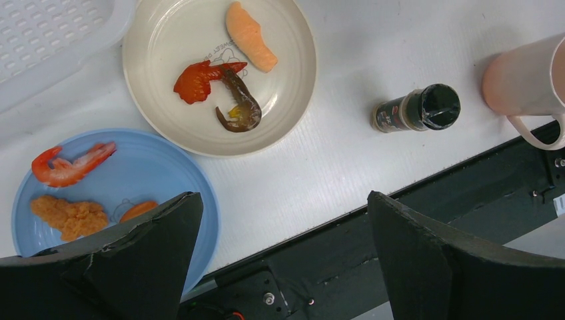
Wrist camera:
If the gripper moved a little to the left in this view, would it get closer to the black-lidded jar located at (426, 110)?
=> no
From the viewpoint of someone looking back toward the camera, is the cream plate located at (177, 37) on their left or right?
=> right
